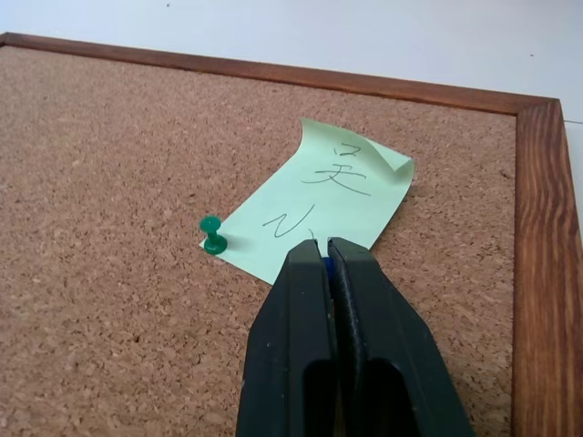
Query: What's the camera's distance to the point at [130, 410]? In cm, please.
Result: approximately 8.6 centimeters
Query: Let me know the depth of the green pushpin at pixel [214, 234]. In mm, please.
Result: approximately 114 millimeters
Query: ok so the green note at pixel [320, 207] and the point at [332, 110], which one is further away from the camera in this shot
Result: the point at [332, 110]
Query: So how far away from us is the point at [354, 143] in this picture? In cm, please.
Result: approximately 14.4 centimeters
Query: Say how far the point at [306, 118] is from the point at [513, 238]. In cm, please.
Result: approximately 9.5 centimeters
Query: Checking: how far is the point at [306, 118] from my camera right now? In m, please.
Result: approximately 0.161 meters
